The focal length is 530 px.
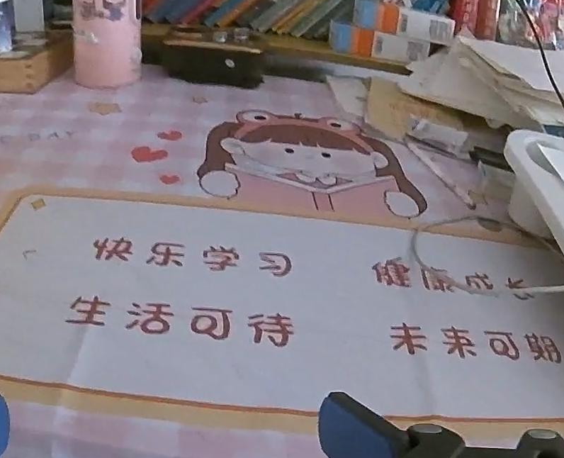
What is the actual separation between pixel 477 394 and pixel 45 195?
1.128 feet

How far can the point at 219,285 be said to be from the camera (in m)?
0.33

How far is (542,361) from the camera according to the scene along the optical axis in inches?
12.53

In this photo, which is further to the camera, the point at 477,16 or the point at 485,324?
the point at 477,16

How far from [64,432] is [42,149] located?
31.1 cm

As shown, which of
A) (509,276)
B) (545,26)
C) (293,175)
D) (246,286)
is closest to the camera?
(246,286)

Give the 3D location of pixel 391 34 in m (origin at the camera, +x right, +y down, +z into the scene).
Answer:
(0.166, -0.275, 0.713)

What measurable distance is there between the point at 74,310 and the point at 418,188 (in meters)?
0.33

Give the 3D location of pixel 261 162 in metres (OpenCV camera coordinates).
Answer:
(-0.018, -0.061, 0.483)

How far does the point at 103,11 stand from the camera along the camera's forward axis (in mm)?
548

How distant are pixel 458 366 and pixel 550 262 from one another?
7.17 inches

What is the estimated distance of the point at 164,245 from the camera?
358mm

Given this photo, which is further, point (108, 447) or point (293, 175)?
point (293, 175)

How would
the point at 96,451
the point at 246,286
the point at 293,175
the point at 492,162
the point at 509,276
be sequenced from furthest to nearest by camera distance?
the point at 492,162 → the point at 293,175 → the point at 509,276 → the point at 246,286 → the point at 96,451

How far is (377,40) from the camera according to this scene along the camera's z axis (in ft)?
2.35

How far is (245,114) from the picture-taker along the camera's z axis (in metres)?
0.57

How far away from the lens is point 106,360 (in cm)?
26.5

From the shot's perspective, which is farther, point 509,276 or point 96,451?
point 509,276

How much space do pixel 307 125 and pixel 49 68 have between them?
0.33 meters

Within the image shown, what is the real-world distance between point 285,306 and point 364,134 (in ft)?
1.01

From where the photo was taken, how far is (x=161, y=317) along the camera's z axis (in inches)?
11.80

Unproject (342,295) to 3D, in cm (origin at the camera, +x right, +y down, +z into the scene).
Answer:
(4.0, 4.2, 34.2)

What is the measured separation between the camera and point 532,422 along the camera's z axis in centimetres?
27.5
